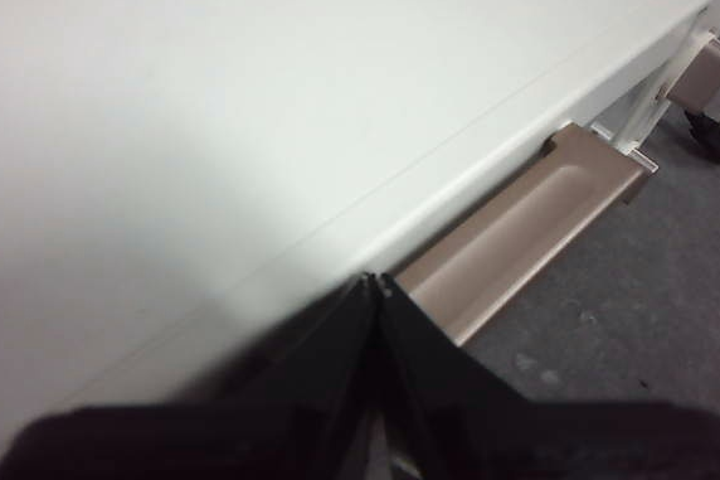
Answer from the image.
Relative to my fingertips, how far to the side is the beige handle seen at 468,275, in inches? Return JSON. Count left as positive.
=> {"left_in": -0.9}
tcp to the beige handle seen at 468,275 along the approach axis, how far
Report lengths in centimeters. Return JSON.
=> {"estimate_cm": 2.3}
